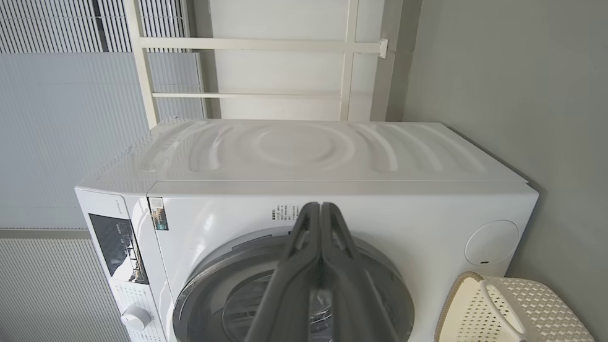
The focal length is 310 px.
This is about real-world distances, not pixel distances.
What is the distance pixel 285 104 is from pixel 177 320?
0.879 meters

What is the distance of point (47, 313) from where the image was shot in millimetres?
1860

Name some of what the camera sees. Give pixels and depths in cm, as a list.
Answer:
- white railing (250, 43): 102.4 cm
- slatted wall (8, 94): 126.1 cm

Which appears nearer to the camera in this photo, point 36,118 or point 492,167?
point 492,167

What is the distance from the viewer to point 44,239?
160.0 centimetres

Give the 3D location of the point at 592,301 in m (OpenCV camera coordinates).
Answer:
(0.419, 0.190, 0.419)

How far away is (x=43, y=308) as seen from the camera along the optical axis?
1.840 metres

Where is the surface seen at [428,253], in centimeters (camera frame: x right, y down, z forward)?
(22.1, 14.7, 53.6)

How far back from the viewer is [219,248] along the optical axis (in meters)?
0.517

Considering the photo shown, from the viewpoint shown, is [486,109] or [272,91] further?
[272,91]

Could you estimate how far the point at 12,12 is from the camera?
112.5 cm

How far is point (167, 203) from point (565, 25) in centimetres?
69.1

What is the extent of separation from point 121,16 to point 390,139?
1.141 meters

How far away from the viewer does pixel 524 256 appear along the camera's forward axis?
554mm

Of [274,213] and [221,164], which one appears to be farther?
[221,164]

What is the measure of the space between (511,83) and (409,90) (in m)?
0.535

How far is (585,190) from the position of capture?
1.411 feet

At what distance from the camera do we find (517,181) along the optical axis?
52.8cm
